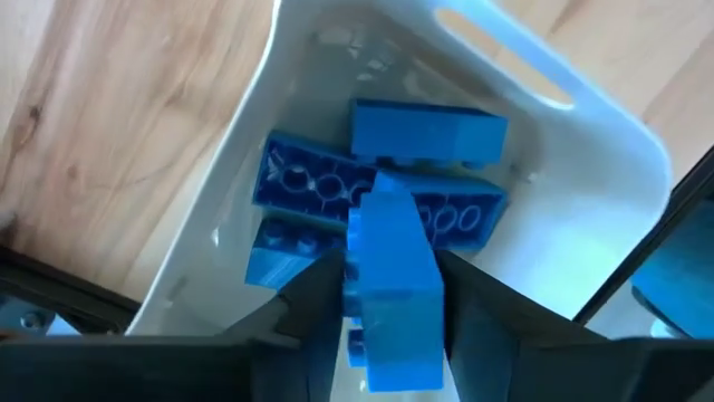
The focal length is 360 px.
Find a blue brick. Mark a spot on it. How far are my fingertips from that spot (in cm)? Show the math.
Where the fingertips would meet: pixel (393, 267), depth ~ 11.0 cm
Blue brick: pixel (389, 278), depth ~ 8.1 cm
Forward = object depth - fingertip depth = 8.1 - 11.0 = -2.9 cm
Right of the fingertips ~ -0.3 cm
Down from the fingertips ~ -0.3 cm
Total distance = sqrt(forward**2 + right**2 + down**2) = sqrt((-2.9)**2 + (-0.3)**2 + (-0.3)**2) = 2.9 cm
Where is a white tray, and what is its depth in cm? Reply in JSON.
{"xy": [604, 145], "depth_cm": 13.2}
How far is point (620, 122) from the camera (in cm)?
11.3
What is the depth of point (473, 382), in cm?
7.7
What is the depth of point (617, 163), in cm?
13.0
